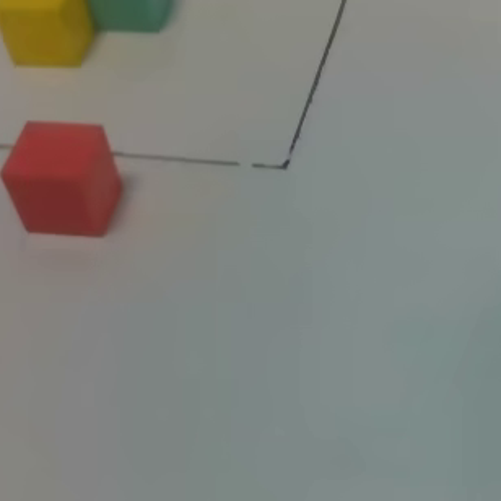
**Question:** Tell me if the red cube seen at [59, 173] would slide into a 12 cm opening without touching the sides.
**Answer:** Yes.

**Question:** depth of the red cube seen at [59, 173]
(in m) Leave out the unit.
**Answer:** 0.481

